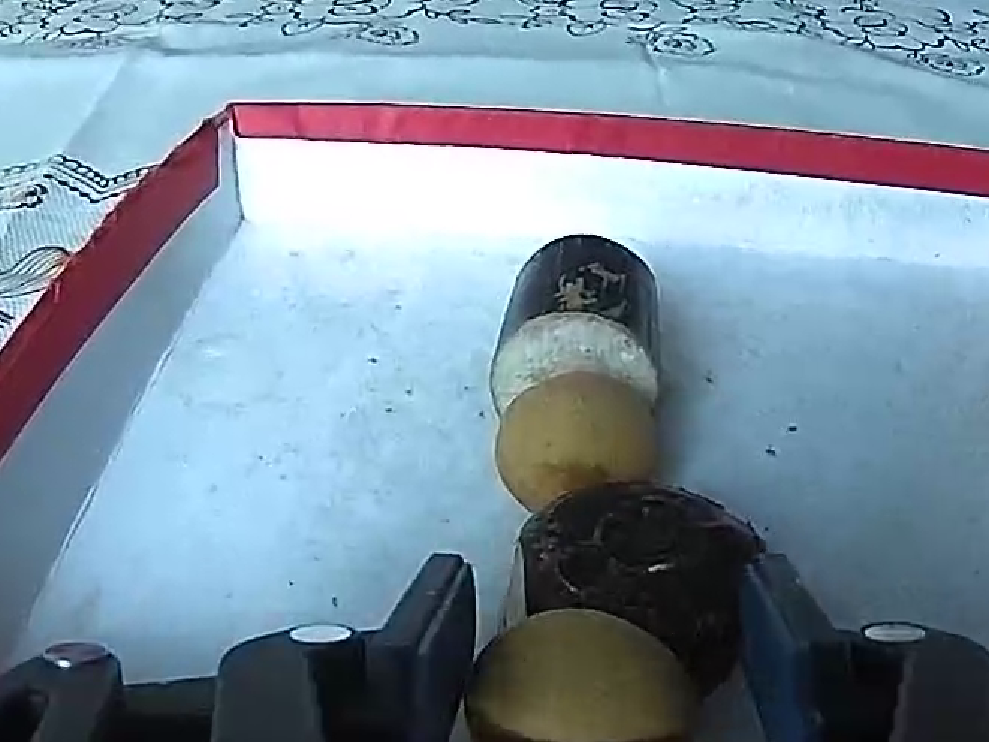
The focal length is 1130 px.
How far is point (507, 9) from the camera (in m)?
0.492
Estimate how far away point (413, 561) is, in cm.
20.5
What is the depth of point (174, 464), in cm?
22.0
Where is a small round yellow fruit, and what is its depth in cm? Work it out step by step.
Pixel: (582, 428)
Edges: (495, 457), (652, 413)
Apparent size = sqrt((652 - 495)**2 + (457 - 413)**2) = 163 px
Real size ~ 3.1 cm
Distance = focal length * real size / apparent size = 1130 * 3.1 / 163 = 21.5 cm
